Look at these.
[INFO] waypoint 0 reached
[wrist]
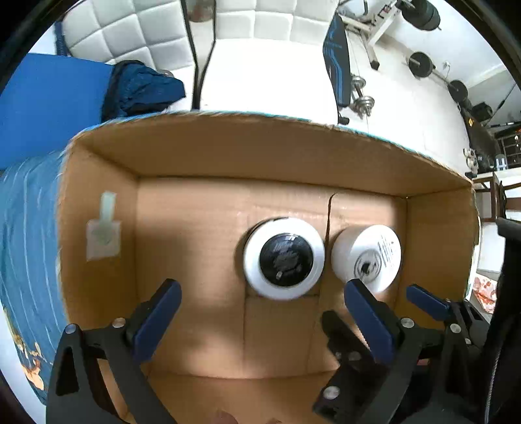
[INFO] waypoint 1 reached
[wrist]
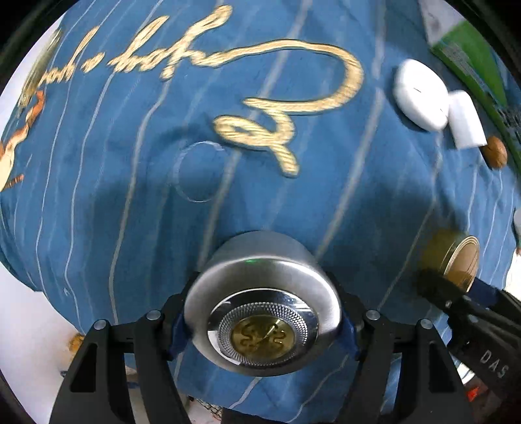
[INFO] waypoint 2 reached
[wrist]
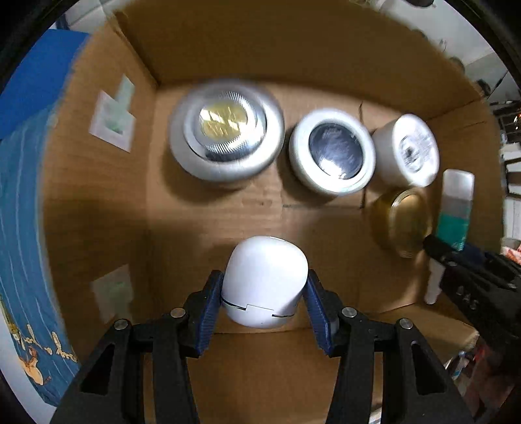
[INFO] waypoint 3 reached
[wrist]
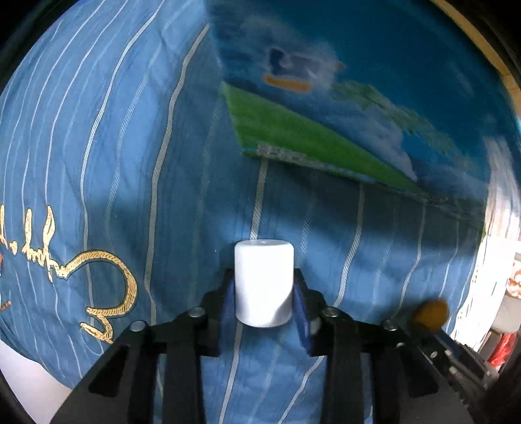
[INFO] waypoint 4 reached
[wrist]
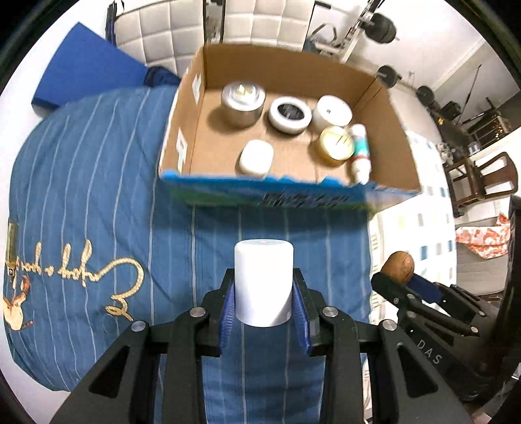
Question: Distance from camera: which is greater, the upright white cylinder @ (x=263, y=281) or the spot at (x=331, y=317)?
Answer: The upright white cylinder @ (x=263, y=281), I'd say.

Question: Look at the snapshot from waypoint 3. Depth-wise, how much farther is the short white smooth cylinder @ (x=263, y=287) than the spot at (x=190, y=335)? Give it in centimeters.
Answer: Around 3.5 centimetres deeper.

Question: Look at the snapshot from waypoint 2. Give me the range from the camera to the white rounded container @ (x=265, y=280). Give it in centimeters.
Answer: Maybe 9.5 centimetres.

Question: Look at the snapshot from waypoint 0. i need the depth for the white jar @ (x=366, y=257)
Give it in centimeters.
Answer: I'd say 15.9 centimetres.

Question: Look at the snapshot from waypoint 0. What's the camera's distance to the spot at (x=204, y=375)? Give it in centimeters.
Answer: Its depth is about 18.1 centimetres.

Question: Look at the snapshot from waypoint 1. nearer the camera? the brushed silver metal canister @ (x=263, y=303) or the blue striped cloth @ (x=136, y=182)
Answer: It's the brushed silver metal canister.

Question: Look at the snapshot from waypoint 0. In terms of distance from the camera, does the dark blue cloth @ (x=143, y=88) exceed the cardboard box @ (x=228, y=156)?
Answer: Yes

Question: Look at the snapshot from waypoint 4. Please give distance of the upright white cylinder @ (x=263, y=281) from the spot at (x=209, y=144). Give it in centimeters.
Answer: Around 26.6 centimetres.

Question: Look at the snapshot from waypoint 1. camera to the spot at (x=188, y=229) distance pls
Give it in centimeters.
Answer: Approximately 10.7 centimetres.

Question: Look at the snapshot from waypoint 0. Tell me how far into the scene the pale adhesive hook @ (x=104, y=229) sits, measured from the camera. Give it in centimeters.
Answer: About 12.3 centimetres from the camera.

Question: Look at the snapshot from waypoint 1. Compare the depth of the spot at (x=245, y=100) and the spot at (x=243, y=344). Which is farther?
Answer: The spot at (x=245, y=100) is deeper.

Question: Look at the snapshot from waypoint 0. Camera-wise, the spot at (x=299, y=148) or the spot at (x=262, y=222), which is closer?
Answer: It looks like the spot at (x=299, y=148) is nearer.

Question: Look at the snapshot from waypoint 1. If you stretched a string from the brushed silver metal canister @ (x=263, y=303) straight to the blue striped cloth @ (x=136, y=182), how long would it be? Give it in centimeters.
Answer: Approximately 9.9 centimetres.

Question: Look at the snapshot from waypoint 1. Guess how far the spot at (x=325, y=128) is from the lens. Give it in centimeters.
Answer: That's 9.1 centimetres.

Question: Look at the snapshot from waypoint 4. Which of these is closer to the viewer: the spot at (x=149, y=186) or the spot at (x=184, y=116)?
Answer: The spot at (x=184, y=116) is in front.

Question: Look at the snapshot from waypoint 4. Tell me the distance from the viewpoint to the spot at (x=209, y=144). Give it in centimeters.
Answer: I'd estimate 29.7 centimetres.

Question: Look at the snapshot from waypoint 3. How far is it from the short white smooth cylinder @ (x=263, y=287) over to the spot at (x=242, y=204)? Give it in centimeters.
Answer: That's roughly 5.3 centimetres.

